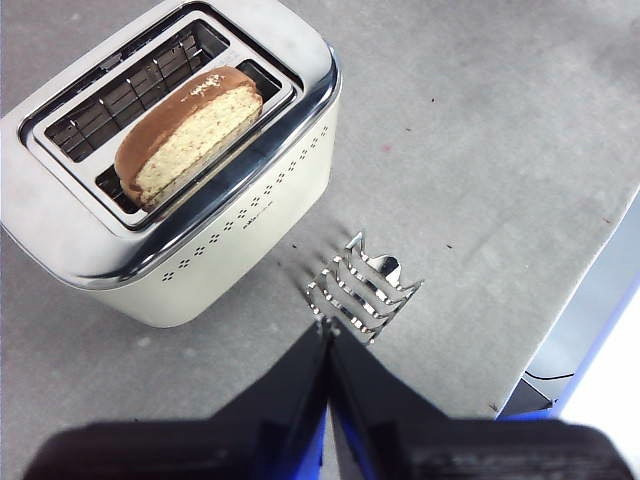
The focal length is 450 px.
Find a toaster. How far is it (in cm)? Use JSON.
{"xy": [161, 264], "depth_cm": 29.3}
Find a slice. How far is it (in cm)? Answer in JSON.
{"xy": [196, 122], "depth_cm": 26.6}
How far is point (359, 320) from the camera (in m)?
0.457
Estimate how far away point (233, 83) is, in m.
0.274
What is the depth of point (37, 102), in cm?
31.7
